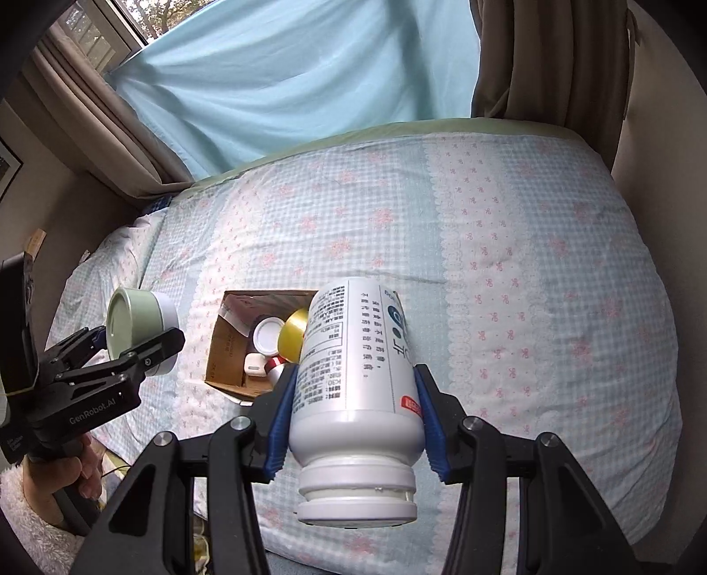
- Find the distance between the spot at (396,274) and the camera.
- 0.471 m
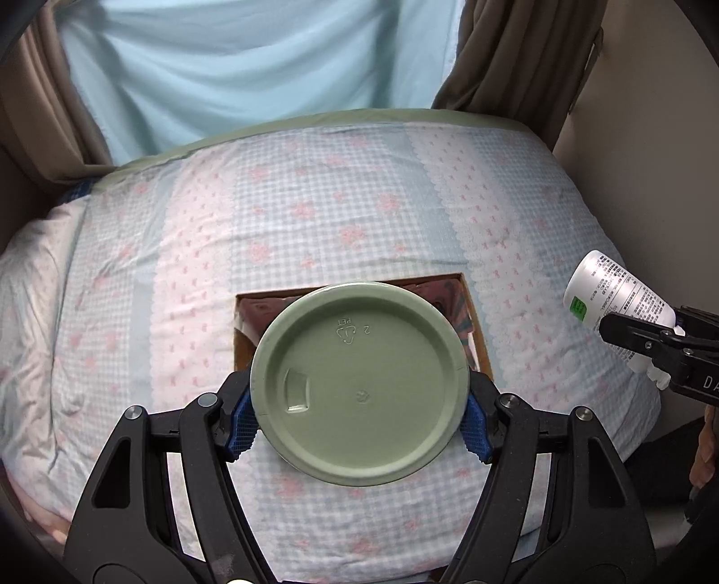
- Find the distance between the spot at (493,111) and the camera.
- 0.746 m
